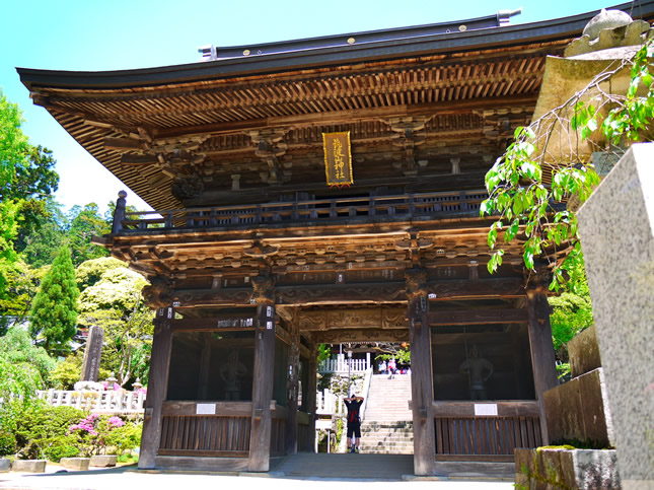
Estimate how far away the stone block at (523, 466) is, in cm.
451.4
